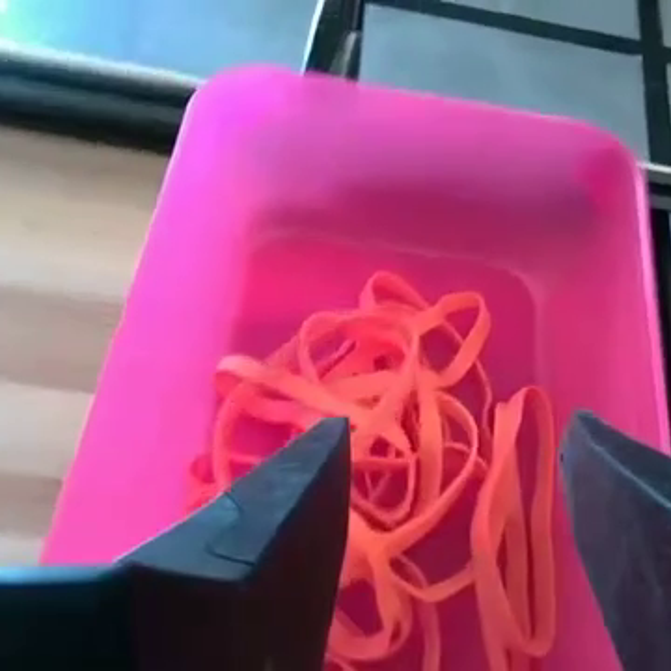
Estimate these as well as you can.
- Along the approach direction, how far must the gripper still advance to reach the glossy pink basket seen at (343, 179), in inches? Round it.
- Roughly 4 in.
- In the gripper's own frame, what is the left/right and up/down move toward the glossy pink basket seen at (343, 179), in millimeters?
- Shift 31 mm left and 35 mm up.
